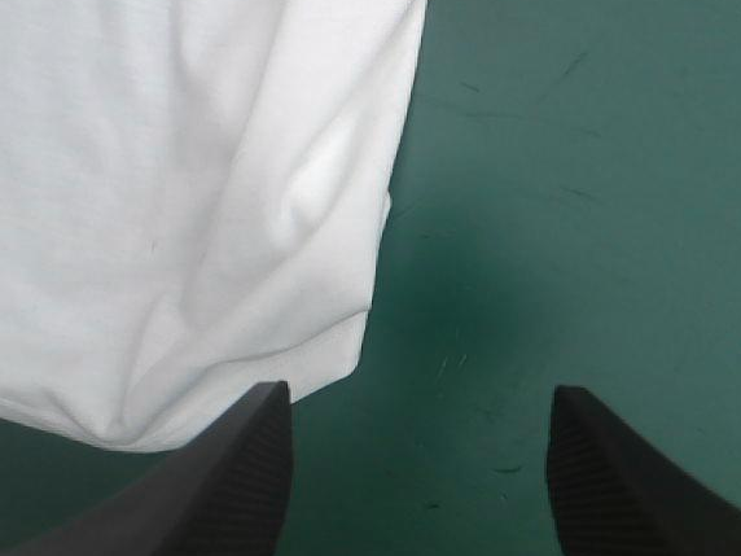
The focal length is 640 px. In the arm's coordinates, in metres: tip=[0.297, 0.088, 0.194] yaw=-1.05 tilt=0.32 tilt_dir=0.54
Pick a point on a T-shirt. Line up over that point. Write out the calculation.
T-shirt: at (200, 135)
Spot straight below the gripper: (417, 336)
Error right in the image ≈ -0.078 m
Error up in the image ≈ 0.070 m
Image right, in the arm's axes = (cos(yaw), sin(yaw)) = (cos(-1.05), sin(-1.05)) = (0.498, -0.867)
Image up, in the arm's axes = (-sin(yaw), cos(yaw)) = (0.867, 0.498)
Move = error right * image right + error up * image up = -0.078 * (0.498, -0.867) + 0.070 * (0.867, 0.498) = (0.022, 0.102) m
Target = tip + move = (0.297, 0.088) + (0.022, 0.102) = (0.319, 0.190) m
Distance to move = sqrt(0.022^2 + 0.102^2) = 0.104 m
Already lined up (within 0.02 m)? 0.104 >= 0.02, so no
